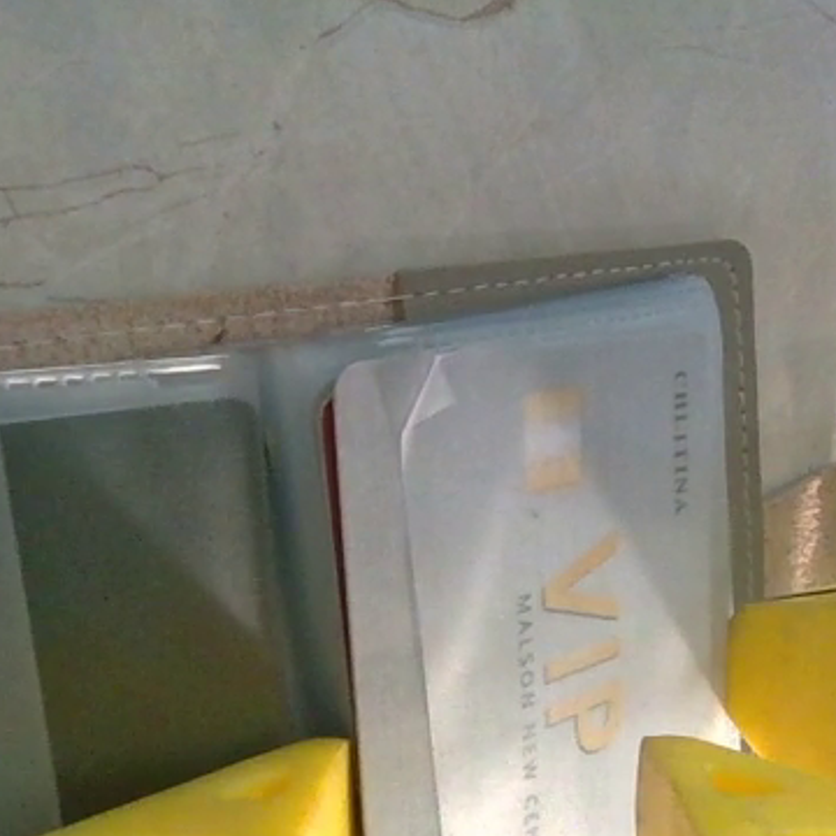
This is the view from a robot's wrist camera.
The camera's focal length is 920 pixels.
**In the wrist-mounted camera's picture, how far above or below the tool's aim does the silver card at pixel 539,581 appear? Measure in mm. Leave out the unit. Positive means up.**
13

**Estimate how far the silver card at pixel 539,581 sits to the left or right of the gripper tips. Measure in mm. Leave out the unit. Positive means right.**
5

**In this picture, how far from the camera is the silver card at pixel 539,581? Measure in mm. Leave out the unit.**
103

